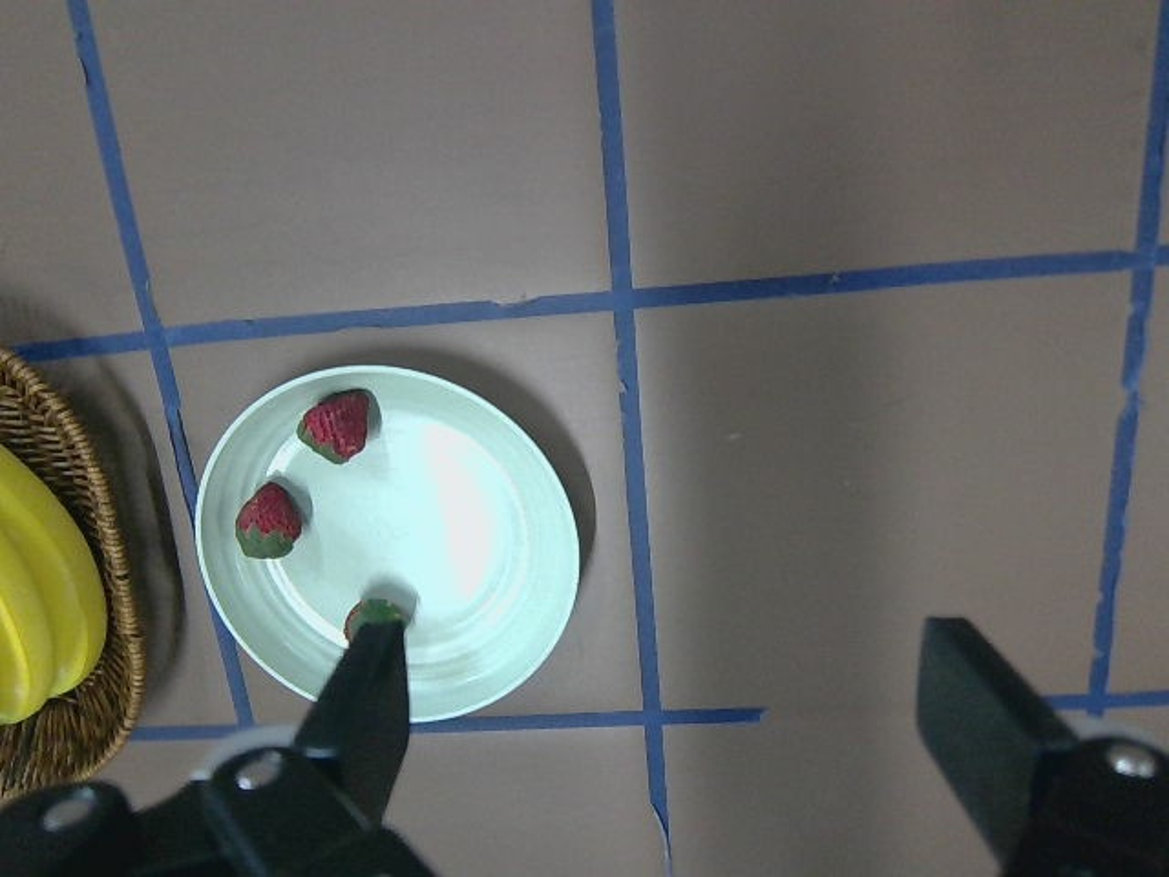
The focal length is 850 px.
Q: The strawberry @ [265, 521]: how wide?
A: Around 3.4 cm, I'd say.
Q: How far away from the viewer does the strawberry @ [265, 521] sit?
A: About 42.5 cm from the camera.
